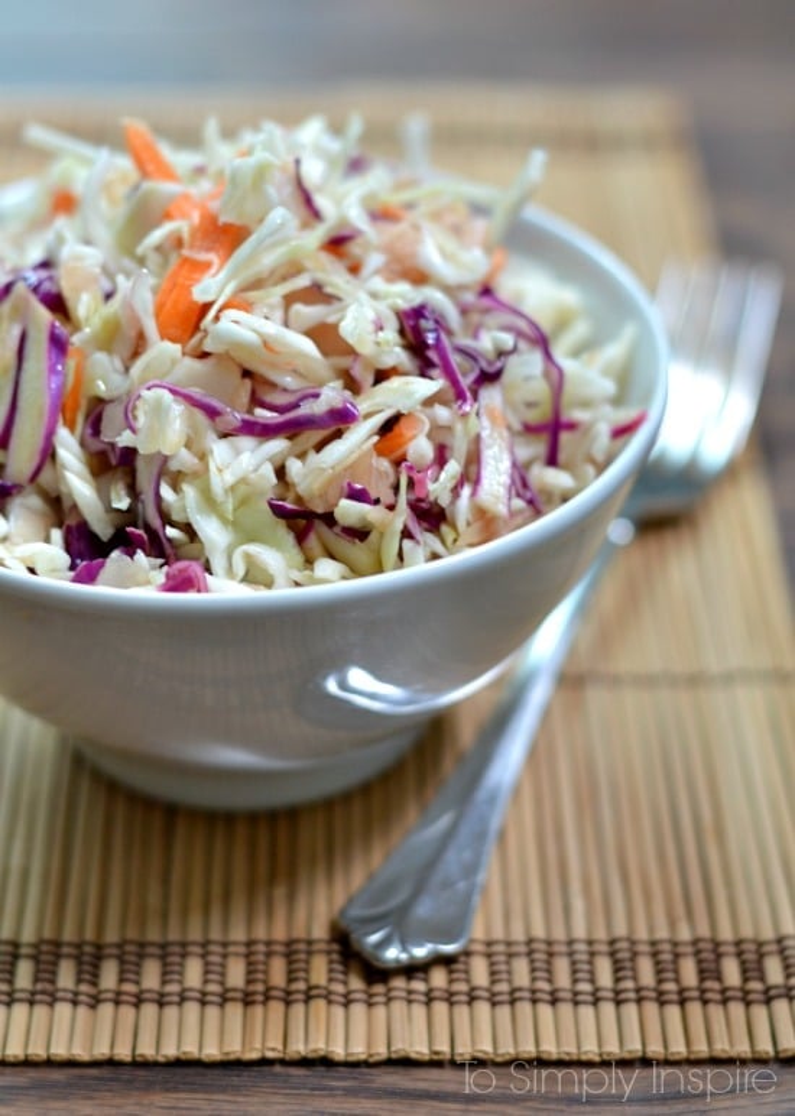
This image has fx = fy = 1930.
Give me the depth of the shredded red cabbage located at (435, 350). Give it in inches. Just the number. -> 12.0
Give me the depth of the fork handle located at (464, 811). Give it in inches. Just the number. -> 12.8
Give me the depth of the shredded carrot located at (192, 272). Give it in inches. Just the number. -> 12.0
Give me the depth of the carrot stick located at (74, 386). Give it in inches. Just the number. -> 11.9
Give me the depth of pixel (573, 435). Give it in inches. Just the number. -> 12.7
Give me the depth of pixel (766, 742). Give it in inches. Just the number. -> 13.6
